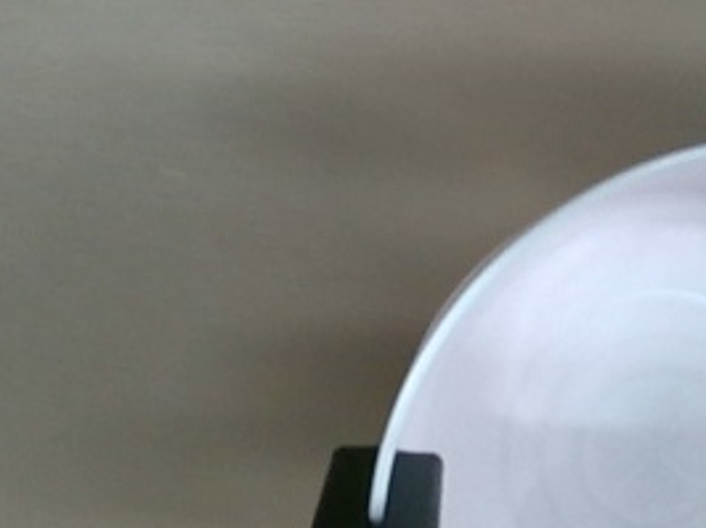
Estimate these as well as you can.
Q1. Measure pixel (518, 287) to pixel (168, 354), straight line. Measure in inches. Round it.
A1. 5

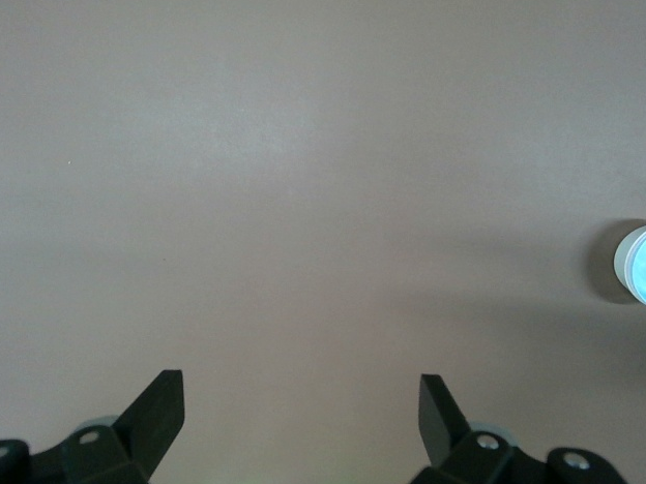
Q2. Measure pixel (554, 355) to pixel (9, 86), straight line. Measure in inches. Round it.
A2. 36

